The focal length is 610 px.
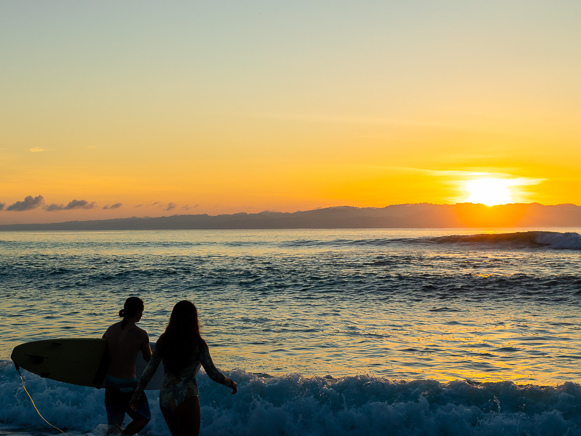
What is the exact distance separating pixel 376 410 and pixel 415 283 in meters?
20.3

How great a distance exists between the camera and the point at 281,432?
8.55 m

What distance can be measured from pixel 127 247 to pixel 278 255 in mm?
23804

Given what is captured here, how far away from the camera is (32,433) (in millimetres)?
8362

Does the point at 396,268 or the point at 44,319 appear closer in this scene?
the point at 44,319

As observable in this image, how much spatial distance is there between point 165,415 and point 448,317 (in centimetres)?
1411

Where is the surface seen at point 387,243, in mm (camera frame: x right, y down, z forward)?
(10538, 2908, 69830)

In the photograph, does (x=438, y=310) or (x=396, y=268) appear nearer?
(x=438, y=310)

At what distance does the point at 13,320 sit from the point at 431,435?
13088mm

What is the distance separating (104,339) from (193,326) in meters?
1.89

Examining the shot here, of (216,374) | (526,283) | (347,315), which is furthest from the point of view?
(526,283)

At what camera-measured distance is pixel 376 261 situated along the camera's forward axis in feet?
138

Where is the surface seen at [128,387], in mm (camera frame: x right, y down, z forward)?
(-1972, 2074, 7201)

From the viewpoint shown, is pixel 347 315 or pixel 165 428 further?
pixel 347 315

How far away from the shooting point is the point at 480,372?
11480mm

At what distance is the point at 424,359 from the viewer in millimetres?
12498

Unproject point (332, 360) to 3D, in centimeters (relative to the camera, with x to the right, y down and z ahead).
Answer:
(80, 284, 1221)

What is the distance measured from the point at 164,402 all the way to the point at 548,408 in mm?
5486

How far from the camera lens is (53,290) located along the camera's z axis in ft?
85.1

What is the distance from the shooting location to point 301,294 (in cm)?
2457

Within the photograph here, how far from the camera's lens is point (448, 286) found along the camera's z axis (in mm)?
27417

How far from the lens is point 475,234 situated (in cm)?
8233

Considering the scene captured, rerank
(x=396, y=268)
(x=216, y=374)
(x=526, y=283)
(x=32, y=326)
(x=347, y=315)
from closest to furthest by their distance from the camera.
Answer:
(x=216, y=374) → (x=32, y=326) → (x=347, y=315) → (x=526, y=283) → (x=396, y=268)
